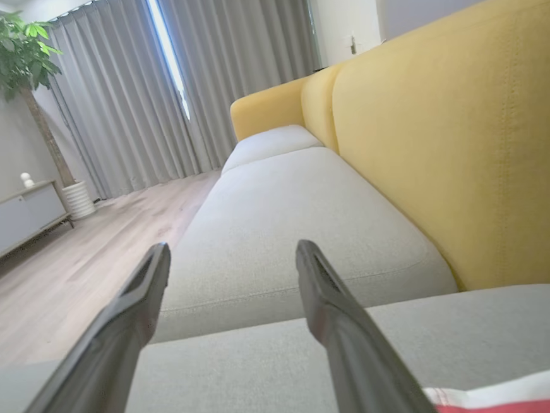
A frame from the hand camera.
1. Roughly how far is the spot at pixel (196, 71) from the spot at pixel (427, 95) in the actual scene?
3.27 m
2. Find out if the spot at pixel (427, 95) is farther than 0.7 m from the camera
nope
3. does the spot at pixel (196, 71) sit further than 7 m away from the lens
nope
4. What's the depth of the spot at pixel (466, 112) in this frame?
0.46 m
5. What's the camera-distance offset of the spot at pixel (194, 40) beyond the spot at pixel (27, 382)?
2.90 m
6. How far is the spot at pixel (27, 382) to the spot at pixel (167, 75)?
3.53 m
